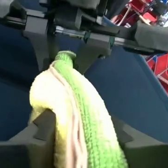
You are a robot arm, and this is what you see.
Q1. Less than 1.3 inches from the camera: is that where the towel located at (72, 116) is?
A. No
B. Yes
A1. A

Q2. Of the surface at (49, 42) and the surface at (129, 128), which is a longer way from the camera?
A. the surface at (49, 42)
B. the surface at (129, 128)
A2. A

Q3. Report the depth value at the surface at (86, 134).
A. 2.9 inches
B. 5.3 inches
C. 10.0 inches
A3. A

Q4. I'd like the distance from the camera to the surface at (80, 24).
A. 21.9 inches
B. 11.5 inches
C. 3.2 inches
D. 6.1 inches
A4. D

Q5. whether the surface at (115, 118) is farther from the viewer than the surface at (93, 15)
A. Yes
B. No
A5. B

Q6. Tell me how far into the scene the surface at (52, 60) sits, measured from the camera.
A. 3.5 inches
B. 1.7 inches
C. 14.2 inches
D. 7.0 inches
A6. D

